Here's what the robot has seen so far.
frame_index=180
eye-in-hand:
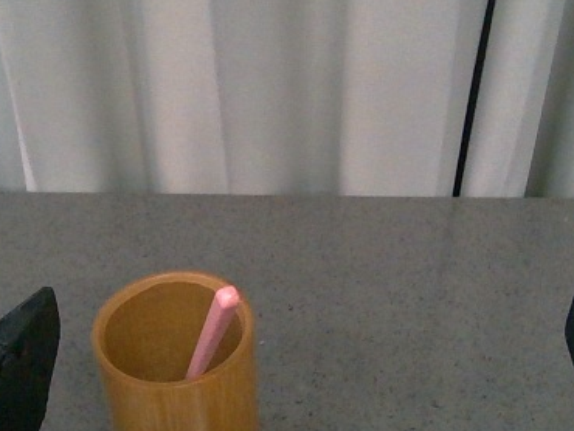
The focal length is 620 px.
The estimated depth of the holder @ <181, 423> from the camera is 28.6 cm.
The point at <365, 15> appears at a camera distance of 53.3 cm.
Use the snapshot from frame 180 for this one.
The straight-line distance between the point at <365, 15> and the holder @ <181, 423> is 38.5 cm.
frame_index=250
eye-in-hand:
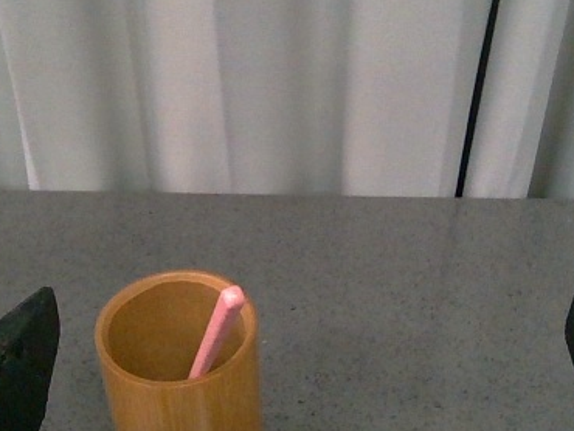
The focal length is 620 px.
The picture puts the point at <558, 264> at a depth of 55.9 cm.
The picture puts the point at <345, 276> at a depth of 53.9 cm.
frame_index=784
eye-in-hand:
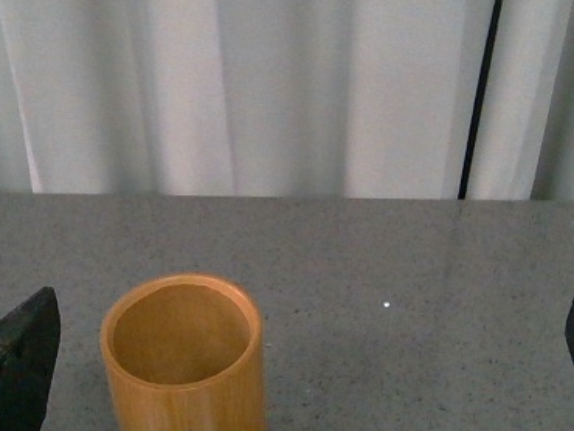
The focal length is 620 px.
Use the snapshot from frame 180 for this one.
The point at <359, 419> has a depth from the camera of 41.6 cm.
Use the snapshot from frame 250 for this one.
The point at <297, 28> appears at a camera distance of 55.8 cm.
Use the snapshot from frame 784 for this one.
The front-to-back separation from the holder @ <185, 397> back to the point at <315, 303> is 23.4 cm.
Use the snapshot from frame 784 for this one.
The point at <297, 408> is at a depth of 42.1 cm.
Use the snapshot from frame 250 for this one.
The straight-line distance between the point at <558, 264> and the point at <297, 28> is 31.2 cm.
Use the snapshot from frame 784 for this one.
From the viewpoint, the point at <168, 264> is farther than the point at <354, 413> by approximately 12.7 cm.
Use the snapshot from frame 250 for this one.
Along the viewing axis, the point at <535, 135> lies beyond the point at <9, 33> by 8.5 cm.
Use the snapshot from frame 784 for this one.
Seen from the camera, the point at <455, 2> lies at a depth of 52.1 cm.
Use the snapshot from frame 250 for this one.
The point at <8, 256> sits 55.1 cm from the camera.
